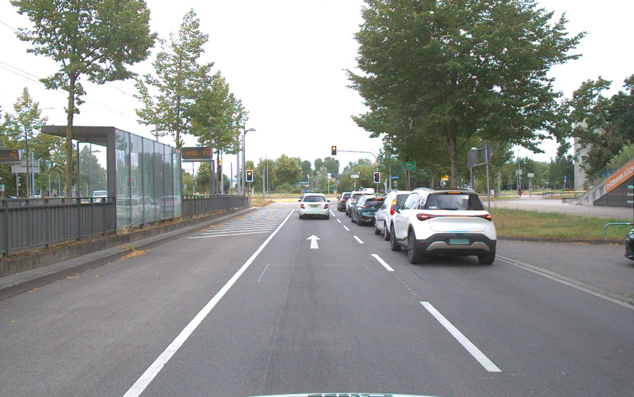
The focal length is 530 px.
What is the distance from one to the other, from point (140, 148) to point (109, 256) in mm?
5492

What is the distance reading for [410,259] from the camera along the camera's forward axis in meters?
12.4

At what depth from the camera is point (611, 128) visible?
73745 mm

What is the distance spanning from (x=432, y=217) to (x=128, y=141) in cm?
894

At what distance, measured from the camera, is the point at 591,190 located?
38519 mm

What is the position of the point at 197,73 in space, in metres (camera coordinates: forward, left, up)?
(21.88, 5.13, 4.76)

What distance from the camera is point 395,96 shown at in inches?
967

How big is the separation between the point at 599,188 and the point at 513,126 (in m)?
20.1

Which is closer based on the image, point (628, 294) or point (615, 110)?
point (628, 294)

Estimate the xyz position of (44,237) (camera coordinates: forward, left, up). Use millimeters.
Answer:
(10277, 5349, -763)

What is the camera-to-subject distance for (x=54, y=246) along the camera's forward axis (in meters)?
10.7

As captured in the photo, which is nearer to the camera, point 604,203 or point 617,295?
point 617,295

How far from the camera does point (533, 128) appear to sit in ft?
78.0

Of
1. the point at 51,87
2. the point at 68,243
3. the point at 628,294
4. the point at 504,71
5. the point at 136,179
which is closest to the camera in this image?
the point at 628,294

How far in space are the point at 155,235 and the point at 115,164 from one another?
349 centimetres

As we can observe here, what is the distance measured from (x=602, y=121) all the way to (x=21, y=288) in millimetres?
81571

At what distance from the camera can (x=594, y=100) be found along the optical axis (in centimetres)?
7534

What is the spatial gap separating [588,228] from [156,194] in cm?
1508

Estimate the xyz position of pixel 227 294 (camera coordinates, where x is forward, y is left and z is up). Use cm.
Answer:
(791, 141, -140)

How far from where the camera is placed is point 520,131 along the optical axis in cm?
2174

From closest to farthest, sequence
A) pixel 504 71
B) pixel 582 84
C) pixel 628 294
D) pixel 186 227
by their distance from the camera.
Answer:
pixel 628 294, pixel 186 227, pixel 504 71, pixel 582 84

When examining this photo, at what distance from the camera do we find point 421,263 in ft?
38.4

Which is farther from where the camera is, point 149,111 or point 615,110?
point 615,110
